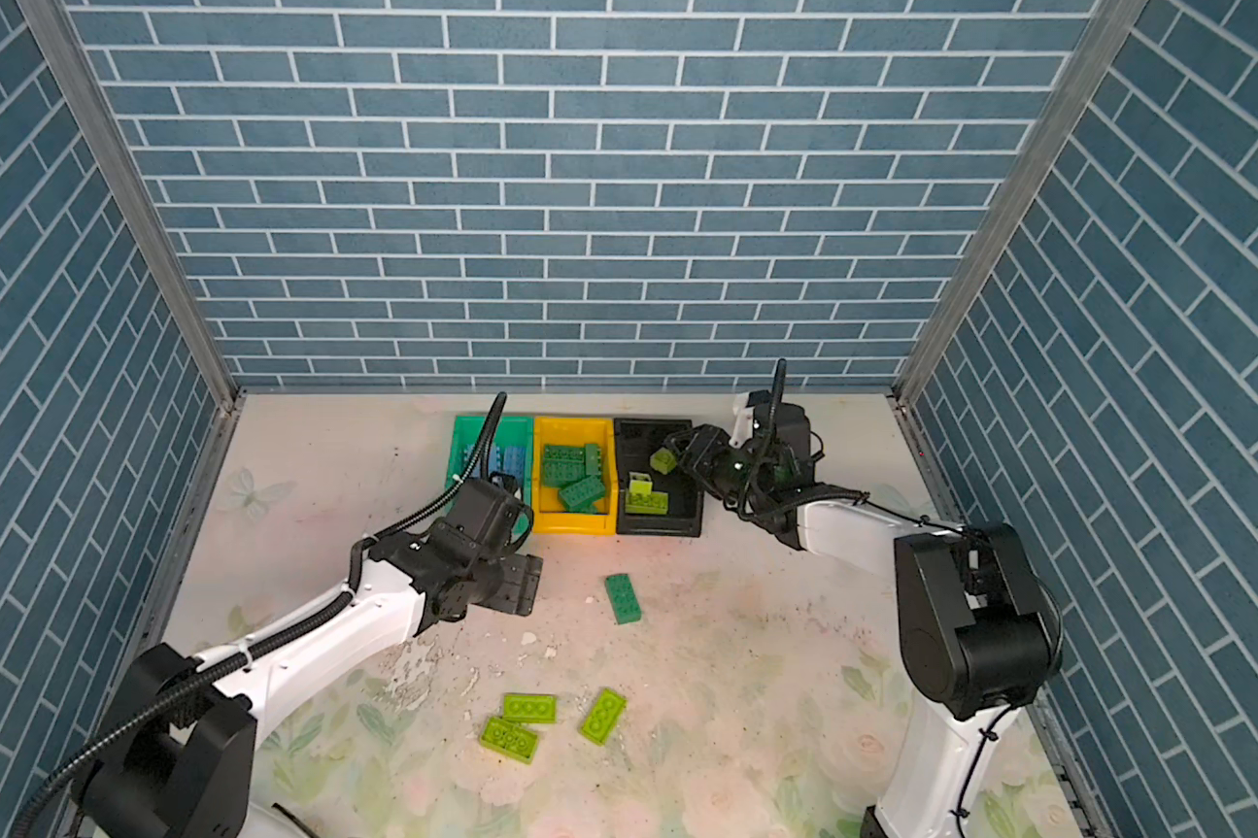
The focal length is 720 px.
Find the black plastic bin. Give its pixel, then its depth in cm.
(641, 440), 115.6 cm
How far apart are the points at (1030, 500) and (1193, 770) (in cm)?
35.7
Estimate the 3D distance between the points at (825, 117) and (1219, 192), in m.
0.406
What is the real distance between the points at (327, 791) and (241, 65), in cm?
86.7
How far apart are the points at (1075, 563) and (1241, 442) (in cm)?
25.2
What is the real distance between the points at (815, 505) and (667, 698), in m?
0.335
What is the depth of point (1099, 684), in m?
0.854
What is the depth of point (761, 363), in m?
1.236
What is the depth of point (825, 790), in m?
0.829
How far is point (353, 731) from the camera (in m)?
0.868
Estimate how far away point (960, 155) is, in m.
0.954
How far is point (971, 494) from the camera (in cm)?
111.1
